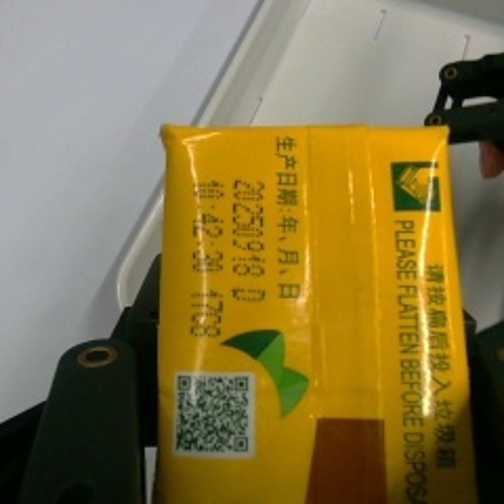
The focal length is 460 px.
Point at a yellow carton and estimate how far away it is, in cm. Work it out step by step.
Location: (316, 366)
Edge pixels: (160, 315), (460, 315)
Size in the image = 460 − 160 = 300 px
Physical size ≈ 4.7 cm
Depth = focal length × physical size / size in the image = 460 × 4.7 / 300 = 7.2 cm
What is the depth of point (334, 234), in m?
0.072
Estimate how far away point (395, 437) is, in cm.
6.8
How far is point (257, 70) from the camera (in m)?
0.301
